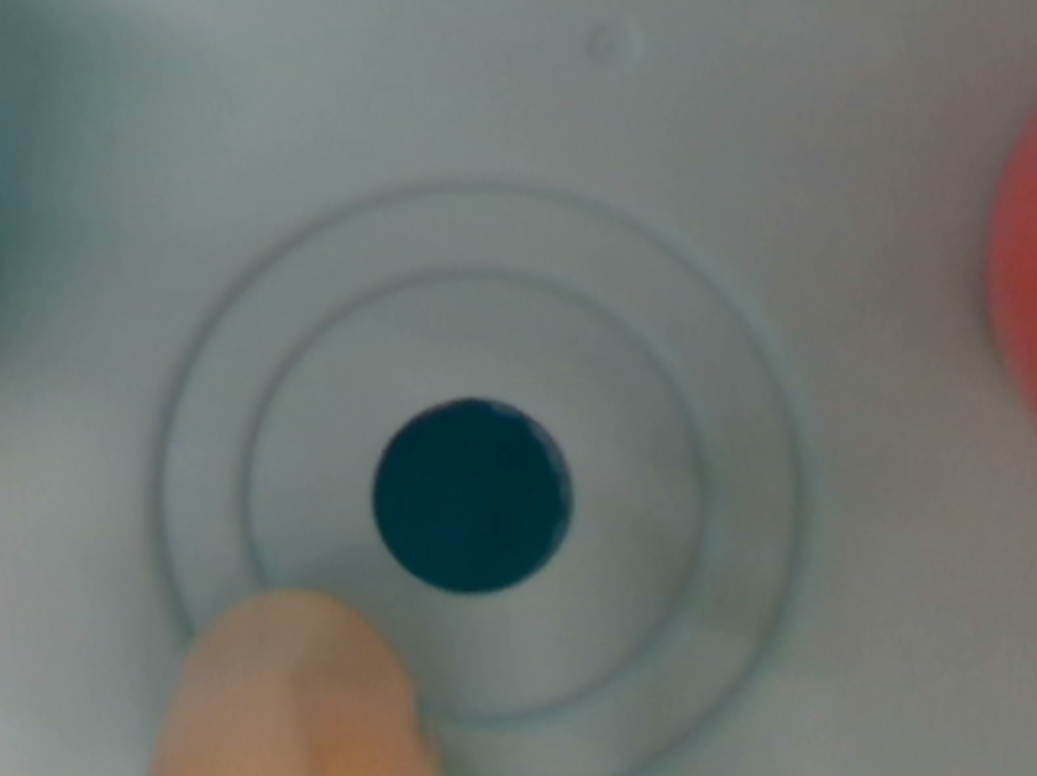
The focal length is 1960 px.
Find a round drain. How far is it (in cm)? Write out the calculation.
Pixel: (382, 412)
Edges: (227, 303), (764, 645)
Apparent size = √((764 − 227)² + (645 − 303)²) = 637 px
True size ≈ 5.8 cm
Depth = focal length × true size / apparent size = 1960 × 5.8 / 637 = 17.8 cm
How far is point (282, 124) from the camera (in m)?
0.177
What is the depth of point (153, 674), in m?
0.184
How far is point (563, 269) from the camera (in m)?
0.177
